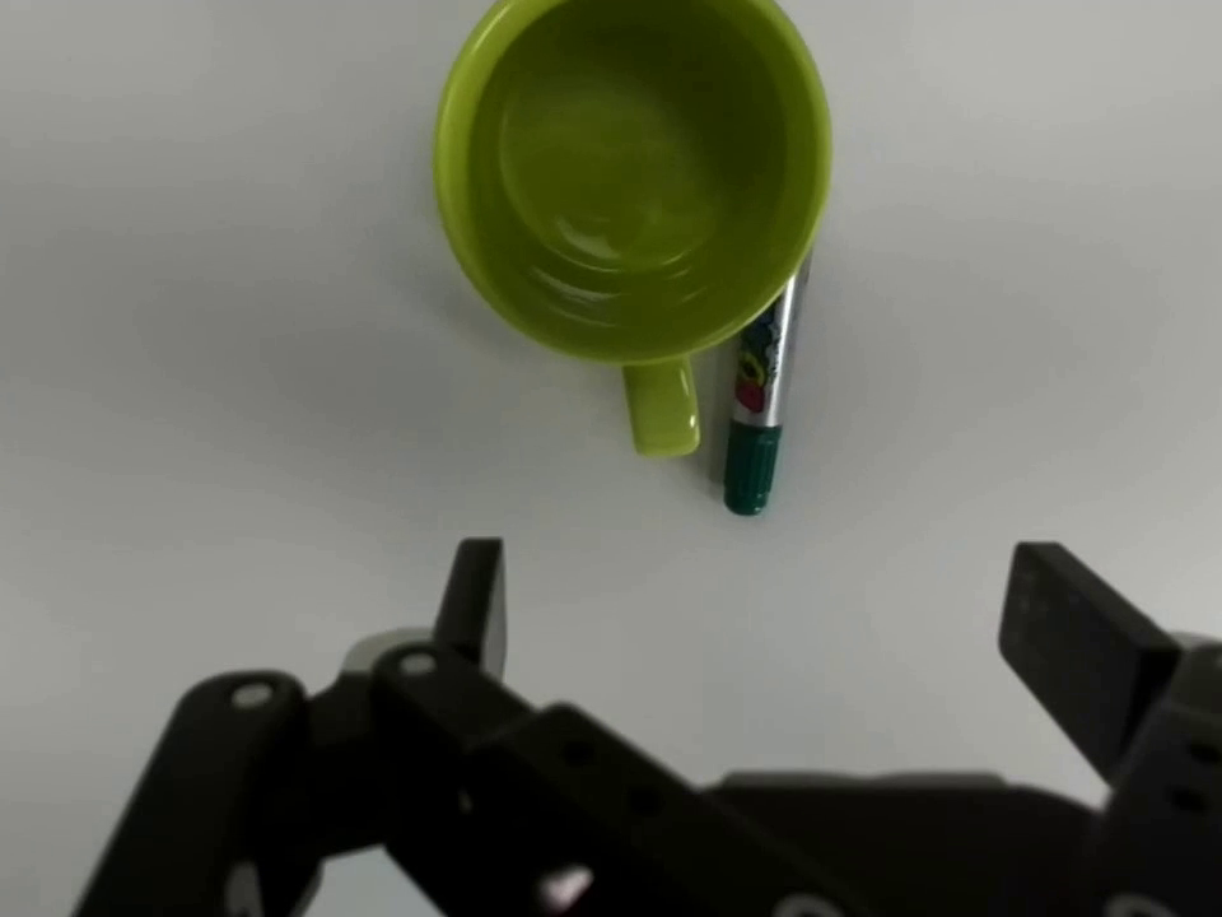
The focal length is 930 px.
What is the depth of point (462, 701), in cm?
10.9
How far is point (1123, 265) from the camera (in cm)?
29.9
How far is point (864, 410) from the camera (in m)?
0.32
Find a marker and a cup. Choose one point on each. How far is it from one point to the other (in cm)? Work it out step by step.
Marker: at (765, 383), depth: about 29.4 cm
Cup: at (619, 177), depth: about 28.2 cm
Gap in the image plane: about 7.7 cm
Depth gap = 29.4 - 28.2 = 1.2 cm
Distance = sqrt(gap in the image plane^2 + depth gap^2) = sqrt(7.7^2 + 1.2^2) = 7.8 cm
